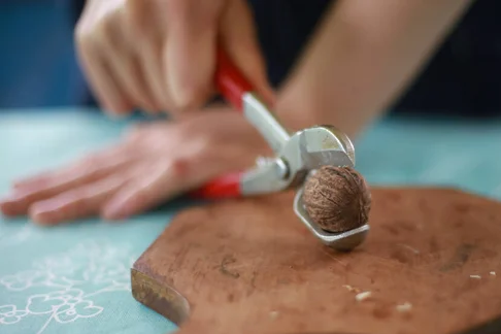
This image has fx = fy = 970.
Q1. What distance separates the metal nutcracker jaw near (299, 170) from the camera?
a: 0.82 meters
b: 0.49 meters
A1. b

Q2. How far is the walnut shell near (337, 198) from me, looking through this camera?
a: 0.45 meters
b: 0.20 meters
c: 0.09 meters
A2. a

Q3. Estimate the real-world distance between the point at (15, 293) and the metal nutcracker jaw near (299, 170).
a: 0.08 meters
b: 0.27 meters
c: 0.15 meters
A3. c

